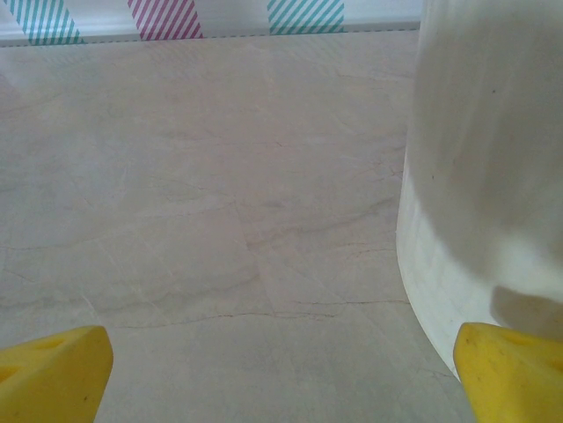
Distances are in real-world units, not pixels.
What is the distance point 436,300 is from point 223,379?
3.91 inches

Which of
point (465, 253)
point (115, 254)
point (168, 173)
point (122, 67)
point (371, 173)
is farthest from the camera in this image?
point (122, 67)

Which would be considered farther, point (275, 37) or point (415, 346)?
point (275, 37)

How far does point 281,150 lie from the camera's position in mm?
258

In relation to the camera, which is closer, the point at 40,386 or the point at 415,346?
the point at 40,386

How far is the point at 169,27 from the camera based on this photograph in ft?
1.42

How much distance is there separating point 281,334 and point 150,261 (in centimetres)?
9.1

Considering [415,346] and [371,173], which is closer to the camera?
[415,346]

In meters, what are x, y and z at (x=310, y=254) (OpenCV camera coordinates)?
(0.018, 0.023, 0.196)

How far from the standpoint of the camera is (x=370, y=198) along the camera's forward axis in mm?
218

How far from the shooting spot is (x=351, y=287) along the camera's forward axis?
18.0 centimetres

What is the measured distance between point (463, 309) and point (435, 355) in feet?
0.15

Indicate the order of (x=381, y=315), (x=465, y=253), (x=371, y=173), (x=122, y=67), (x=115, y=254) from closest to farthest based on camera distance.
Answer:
(x=465, y=253), (x=381, y=315), (x=115, y=254), (x=371, y=173), (x=122, y=67)

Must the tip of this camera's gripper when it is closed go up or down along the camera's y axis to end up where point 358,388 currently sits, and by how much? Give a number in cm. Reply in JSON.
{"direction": "down", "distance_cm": 4.1}

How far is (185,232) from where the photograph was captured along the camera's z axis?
0.712 ft

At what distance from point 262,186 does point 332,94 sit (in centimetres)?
12.0

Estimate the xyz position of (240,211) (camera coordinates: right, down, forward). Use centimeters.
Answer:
(-2.4, -0.1, 22.3)

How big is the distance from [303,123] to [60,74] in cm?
30.3

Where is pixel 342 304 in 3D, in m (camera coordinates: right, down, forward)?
(0.033, 0.046, 0.174)

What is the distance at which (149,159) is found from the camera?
0.27 metres

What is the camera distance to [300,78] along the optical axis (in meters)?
0.32

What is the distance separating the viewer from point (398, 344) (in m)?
0.16

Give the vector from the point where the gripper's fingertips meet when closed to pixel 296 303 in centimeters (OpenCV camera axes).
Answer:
(0.8, 1.1, 8.5)

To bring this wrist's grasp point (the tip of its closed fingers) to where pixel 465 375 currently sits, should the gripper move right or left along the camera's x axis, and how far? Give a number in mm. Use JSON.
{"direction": "right", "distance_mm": 48}

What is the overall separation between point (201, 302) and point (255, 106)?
0.18 m

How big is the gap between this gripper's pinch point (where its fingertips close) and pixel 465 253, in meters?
0.06

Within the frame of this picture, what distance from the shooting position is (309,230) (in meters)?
0.21
